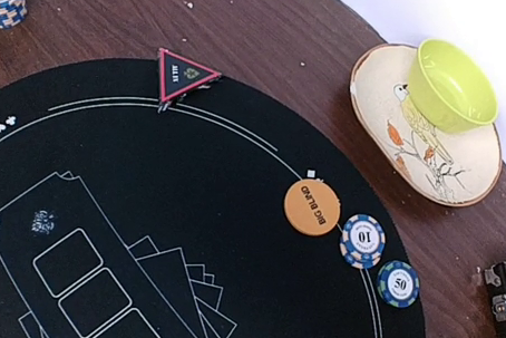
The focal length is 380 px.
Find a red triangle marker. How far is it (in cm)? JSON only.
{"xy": [182, 76], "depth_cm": 31.0}
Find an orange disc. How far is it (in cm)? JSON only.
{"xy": [311, 200], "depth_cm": 31.2}
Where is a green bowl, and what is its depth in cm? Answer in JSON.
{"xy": [435, 94], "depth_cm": 33.4}
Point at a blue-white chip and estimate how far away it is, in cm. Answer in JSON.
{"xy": [397, 283], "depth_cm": 30.6}
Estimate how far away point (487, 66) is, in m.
0.380
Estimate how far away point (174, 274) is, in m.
0.260
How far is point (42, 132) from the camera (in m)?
0.264
